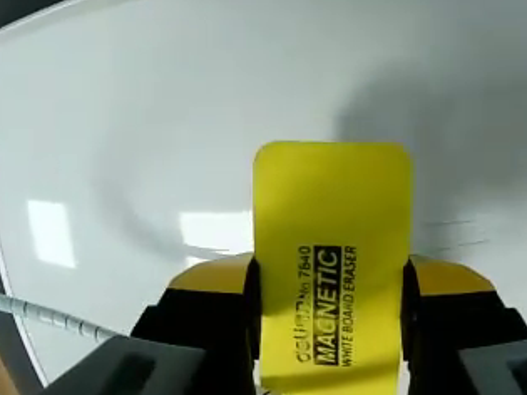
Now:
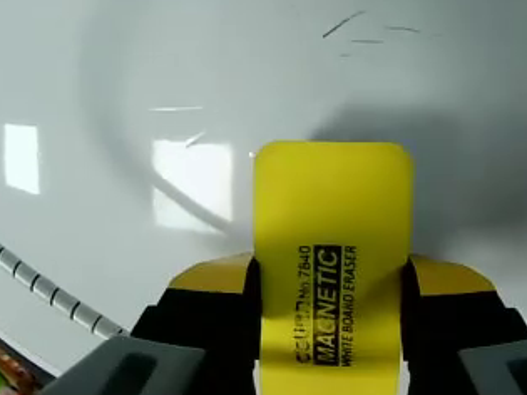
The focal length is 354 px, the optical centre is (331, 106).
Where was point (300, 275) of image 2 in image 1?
moved
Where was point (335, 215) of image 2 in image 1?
moved
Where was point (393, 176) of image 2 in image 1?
moved
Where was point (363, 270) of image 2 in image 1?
moved
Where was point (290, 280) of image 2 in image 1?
moved
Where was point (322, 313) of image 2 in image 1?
moved
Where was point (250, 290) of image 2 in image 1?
on the gripper
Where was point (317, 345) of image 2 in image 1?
moved
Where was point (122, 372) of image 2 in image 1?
on the gripper
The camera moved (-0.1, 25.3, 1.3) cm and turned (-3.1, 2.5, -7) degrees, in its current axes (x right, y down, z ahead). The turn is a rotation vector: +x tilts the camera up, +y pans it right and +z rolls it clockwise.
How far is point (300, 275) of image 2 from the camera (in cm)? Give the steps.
Same point in image 1: it moved, so can't triangulate
Depth by eye ≈ 9.5 cm
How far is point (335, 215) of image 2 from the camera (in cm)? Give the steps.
Same point in image 1: it moved, so can't triangulate
Depth by eye ≈ 9.9 cm
